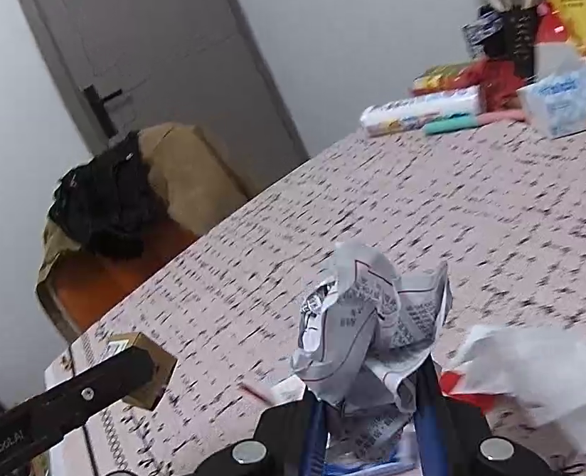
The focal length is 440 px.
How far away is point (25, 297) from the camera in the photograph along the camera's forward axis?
1587mm

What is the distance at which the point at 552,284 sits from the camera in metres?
0.281

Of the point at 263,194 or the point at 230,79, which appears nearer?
the point at 263,194

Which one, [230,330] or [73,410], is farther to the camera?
[230,330]

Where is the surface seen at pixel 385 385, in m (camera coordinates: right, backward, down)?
(0.021, -0.096, 0.034)

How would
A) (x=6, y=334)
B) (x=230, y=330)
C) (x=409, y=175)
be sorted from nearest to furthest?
(x=230, y=330) → (x=409, y=175) → (x=6, y=334)

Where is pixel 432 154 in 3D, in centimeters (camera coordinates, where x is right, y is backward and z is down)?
(18.0, -54.7, -11.2)

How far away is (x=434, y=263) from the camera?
369 mm

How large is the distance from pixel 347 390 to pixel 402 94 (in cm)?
141.1

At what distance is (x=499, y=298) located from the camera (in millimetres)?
298

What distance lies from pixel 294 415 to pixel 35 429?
107mm

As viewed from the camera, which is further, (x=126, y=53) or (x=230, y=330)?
(x=126, y=53)

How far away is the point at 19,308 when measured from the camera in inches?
62.06

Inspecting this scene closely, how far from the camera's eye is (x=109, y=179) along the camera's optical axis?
890 millimetres

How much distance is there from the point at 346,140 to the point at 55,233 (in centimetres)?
65.5

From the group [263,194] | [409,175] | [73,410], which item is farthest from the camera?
[263,194]

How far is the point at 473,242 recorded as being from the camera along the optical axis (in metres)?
0.367

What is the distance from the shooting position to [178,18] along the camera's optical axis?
1705mm

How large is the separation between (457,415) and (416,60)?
4.323ft

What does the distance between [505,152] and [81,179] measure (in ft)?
2.625

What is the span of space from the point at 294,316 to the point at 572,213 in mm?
272

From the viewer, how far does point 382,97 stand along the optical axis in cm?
145.3

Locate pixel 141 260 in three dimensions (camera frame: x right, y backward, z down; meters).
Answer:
(-0.327, -0.899, 0.045)
